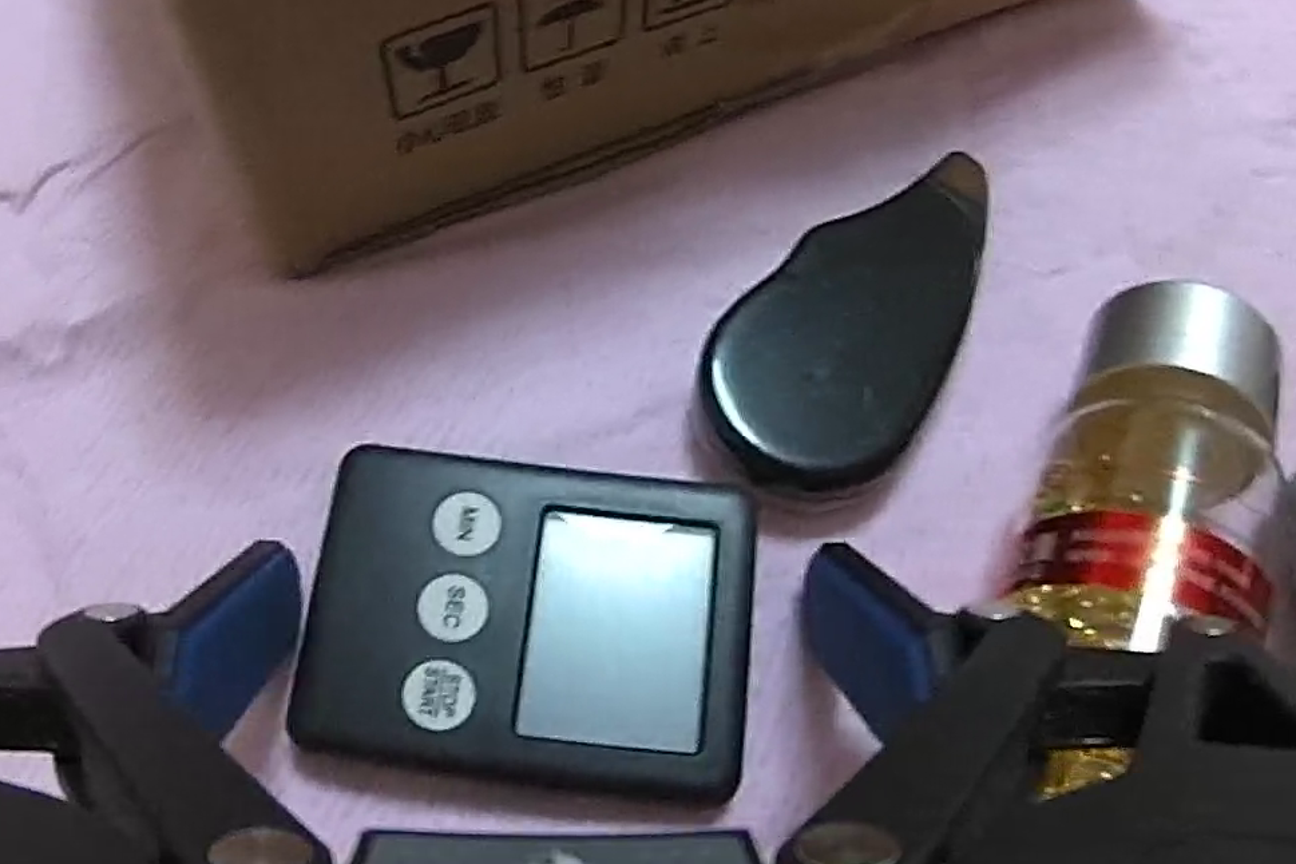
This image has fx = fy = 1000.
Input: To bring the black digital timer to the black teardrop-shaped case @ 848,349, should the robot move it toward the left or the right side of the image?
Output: right
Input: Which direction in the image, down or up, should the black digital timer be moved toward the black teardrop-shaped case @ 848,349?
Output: up
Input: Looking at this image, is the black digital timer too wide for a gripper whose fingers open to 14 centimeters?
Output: no
